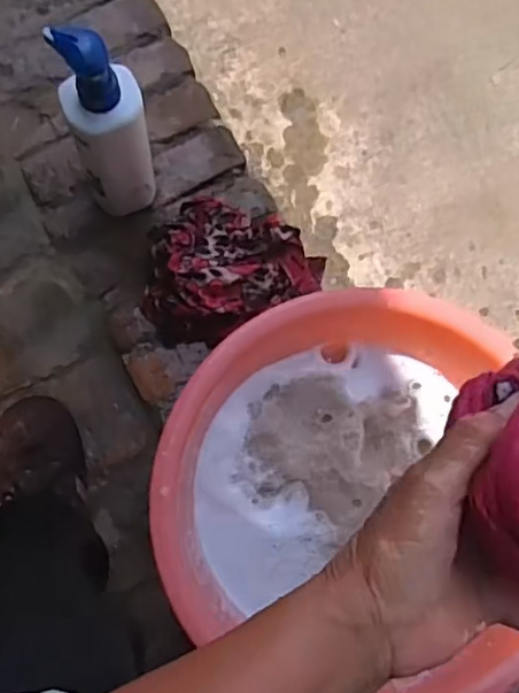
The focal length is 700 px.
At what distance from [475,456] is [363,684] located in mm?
101

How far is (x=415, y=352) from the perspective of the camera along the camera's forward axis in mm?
699

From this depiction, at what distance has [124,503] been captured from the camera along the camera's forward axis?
70.7 centimetres

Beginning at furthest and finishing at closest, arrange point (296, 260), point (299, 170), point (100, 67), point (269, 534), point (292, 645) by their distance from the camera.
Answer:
point (299, 170) → point (296, 260) → point (269, 534) → point (100, 67) → point (292, 645)

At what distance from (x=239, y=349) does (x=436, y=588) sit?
1.214ft

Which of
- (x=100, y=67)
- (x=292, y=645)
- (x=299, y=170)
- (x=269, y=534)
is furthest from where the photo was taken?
(x=299, y=170)

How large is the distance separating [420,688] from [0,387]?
1.643 ft

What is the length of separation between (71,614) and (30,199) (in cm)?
45.1

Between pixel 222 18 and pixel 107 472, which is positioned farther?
pixel 222 18

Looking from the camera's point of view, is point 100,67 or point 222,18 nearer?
point 100,67

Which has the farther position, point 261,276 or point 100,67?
point 261,276

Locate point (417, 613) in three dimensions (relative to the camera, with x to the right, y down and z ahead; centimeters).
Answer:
(6.3, 10.6, 27.5)

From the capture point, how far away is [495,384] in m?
0.298

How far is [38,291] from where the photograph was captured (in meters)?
0.755

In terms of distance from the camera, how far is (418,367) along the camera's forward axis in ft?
2.276

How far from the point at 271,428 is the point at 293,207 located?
12.40 inches

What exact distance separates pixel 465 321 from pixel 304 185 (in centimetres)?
32.9

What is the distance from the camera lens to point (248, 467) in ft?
2.199

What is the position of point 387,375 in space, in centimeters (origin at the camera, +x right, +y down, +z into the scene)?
(12.6, 2.9, 70.0)

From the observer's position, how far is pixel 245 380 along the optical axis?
0.684 m

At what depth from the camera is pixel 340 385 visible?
2.264 ft

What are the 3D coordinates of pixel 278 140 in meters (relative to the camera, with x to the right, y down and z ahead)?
(0.022, -0.250, 0.884)

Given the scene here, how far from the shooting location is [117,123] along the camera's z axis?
23.58 inches
